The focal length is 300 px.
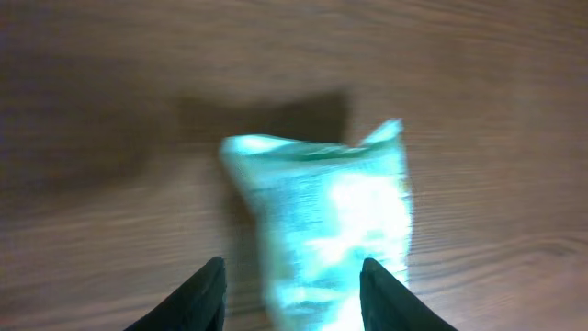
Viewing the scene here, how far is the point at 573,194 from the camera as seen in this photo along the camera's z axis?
0.842 feet

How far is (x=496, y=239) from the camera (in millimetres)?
220

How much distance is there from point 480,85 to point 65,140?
23.9 cm

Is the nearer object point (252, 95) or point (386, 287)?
point (386, 287)

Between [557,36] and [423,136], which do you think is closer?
[423,136]

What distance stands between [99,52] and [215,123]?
5.2 cm

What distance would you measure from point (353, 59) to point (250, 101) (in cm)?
6.4

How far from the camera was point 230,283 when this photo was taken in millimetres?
143

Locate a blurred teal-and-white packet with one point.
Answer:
[322, 221]

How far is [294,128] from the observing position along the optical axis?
15.1 cm

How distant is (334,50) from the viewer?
6.21 inches

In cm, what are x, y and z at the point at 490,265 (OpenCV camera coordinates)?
(14.7, 7.5, 21.8)

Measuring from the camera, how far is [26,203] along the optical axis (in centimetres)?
11.1

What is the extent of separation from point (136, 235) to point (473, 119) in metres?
0.214

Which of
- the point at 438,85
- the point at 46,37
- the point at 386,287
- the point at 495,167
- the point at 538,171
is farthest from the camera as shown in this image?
the point at 538,171

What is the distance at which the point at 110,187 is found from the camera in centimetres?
12.2

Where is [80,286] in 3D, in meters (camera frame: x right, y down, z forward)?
(-0.085, 0.049, 0.119)

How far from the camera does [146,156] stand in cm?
12.6
